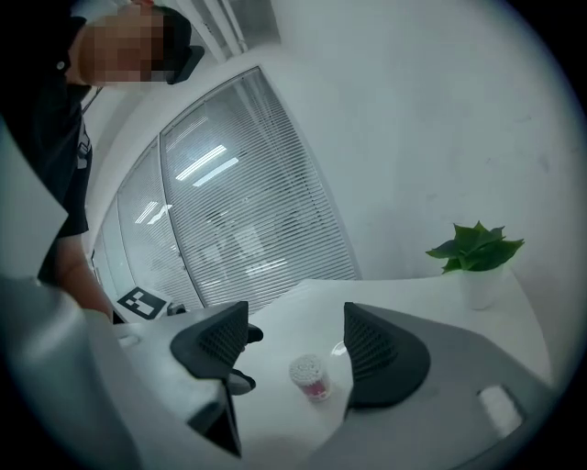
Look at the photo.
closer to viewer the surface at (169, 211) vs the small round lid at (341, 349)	the small round lid at (341, 349)
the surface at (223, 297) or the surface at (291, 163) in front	the surface at (291, 163)
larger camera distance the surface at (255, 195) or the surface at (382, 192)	the surface at (255, 195)
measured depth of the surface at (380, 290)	383 mm
